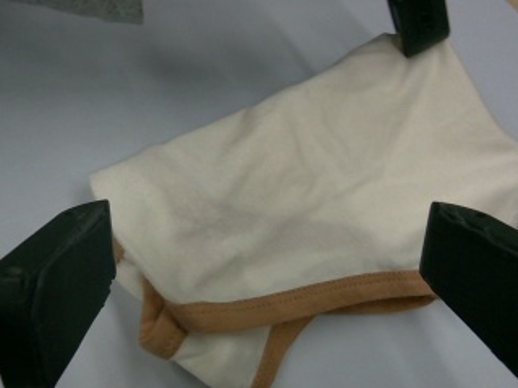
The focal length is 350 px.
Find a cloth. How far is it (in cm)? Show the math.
Position in the image: (271, 207)
Endpoints: (267, 101), (368, 313)
Size in pixels = √((368 - 267)² + (313 - 101)²) = 235 px
True size ≈ 12.2 cm
Depth = focal length · true size / size in pixels = 350 · 12.2 / 235 = 18.2 cm
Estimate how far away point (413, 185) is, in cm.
19.4
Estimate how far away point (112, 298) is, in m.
0.154
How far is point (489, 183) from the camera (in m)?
0.200
